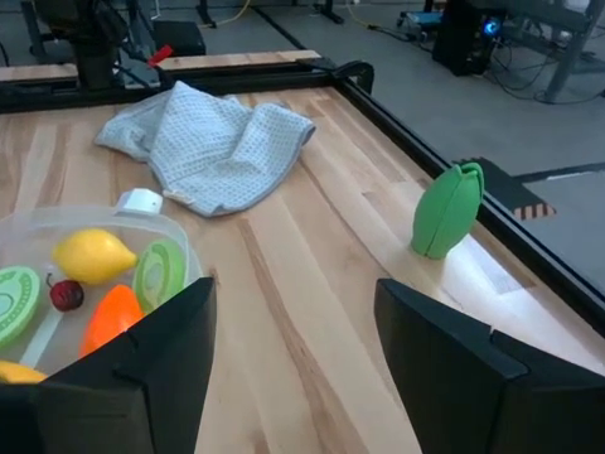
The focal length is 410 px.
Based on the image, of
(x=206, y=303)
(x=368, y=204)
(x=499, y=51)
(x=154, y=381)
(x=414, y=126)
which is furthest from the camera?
(x=499, y=51)

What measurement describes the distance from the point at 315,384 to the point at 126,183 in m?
0.297

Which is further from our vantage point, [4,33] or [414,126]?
[4,33]

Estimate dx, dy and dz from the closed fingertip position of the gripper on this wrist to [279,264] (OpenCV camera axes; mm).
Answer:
(-23, 15, 258)

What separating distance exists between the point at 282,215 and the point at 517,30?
3694mm

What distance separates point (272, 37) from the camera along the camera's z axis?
377.1cm

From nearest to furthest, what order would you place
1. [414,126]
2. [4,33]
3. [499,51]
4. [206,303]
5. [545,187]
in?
[206,303] < [545,187] < [414,126] < [4,33] < [499,51]

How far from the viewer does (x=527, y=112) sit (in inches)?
118.00

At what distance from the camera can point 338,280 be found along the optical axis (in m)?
0.361

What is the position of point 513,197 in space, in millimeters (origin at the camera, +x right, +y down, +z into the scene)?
(1009, -143, 2064)

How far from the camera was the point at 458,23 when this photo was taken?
3.330m

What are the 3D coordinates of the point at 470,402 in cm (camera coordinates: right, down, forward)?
(2.8, 2.9, 7.1)

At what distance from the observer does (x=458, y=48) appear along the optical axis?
133.03 inches

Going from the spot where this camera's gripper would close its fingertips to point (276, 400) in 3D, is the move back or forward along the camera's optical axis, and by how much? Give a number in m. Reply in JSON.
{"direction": "forward", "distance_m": 0.162}

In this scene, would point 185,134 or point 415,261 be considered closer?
point 415,261

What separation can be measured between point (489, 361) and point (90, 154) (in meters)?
0.508

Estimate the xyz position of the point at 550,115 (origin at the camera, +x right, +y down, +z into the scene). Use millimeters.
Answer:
(1712, -776, 2994)

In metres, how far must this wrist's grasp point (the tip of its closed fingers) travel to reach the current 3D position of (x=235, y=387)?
0.194

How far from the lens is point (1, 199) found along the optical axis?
0.395m

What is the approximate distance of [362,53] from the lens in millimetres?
3644

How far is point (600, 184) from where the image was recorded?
2.335 metres

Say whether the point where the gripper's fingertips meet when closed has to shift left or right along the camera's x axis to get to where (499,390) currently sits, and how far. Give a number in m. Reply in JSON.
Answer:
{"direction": "right", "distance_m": 0.028}

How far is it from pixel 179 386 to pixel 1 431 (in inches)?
1.53

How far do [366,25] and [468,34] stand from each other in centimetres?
135.7

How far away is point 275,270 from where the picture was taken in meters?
0.362

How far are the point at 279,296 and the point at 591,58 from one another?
157.16 inches

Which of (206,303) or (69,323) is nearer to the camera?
(206,303)
